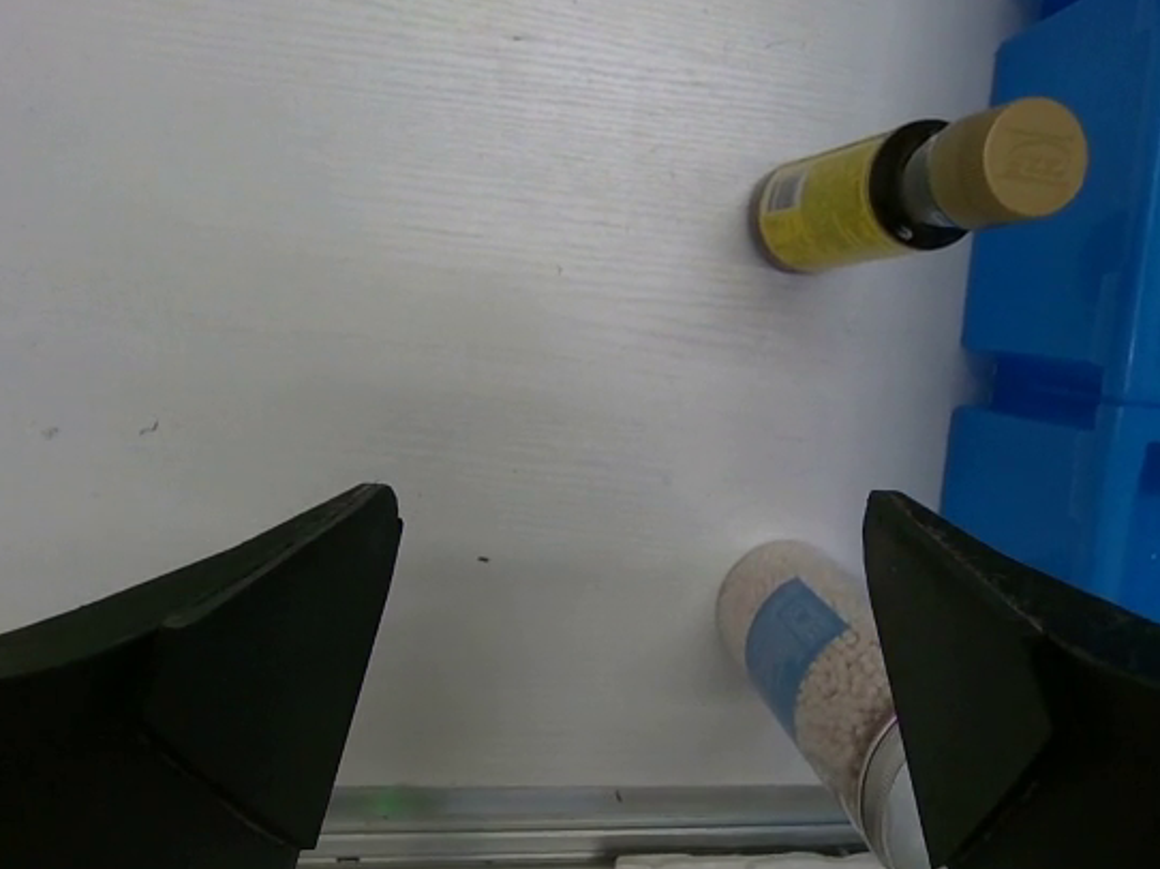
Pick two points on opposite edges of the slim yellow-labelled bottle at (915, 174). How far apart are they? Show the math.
Physical span: about 3.4 cm
Edges: (902, 127), (937, 246)
Span in pixels = sqrt((937 - 902)^2 + (246 - 127)^2) = 124 px
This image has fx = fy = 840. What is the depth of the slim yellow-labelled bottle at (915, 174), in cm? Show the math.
Distance = focal length * physical span / span in pixels = 840 * 3.4 / 124 = 23.0 cm
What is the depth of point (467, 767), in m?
0.342
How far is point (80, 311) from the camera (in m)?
0.291
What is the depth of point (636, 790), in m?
0.358
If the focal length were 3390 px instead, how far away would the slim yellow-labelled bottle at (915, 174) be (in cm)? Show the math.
Distance = focal length * physical span / span in pixels = 3390 * 3.4 / 124 = 93.0 cm
